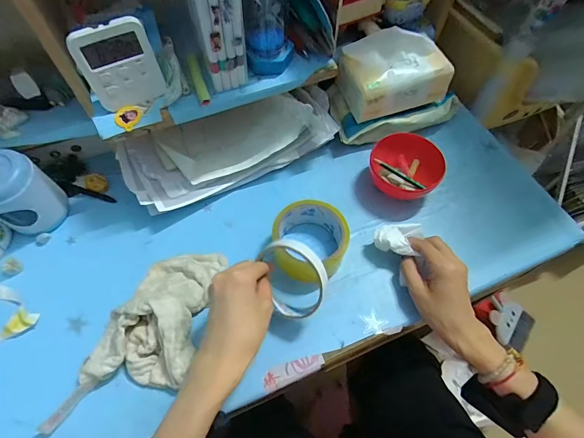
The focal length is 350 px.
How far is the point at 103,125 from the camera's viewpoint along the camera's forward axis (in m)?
0.380

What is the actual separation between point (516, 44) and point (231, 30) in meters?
0.408

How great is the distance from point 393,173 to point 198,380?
36.0 centimetres

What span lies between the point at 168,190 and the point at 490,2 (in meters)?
0.575

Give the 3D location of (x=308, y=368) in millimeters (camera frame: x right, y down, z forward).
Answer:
(19, 165, 388)

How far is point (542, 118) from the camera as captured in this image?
804 mm

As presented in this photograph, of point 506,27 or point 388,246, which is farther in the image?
point 506,27

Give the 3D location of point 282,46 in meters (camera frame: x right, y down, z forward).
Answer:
(-0.011, -0.206, 0.418)

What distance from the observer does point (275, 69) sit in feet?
1.390

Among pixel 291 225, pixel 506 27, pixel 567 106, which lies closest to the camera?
pixel 291 225

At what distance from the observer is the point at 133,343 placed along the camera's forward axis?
37.5 centimetres

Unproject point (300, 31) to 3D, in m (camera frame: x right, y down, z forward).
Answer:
(0.010, -0.228, 0.426)

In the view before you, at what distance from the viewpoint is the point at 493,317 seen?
3.571 ft

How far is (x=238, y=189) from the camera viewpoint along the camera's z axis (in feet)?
1.601

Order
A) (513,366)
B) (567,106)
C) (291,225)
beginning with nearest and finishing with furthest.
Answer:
(513,366)
(291,225)
(567,106)

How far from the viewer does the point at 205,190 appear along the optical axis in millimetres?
473

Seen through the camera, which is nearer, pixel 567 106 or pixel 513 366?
pixel 513 366

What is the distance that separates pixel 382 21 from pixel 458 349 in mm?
458

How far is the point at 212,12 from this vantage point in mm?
325

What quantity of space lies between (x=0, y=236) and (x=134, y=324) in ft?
0.743

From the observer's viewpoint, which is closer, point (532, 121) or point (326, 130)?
point (326, 130)

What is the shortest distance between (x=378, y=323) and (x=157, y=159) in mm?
358

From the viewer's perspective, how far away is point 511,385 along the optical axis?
1.194 feet
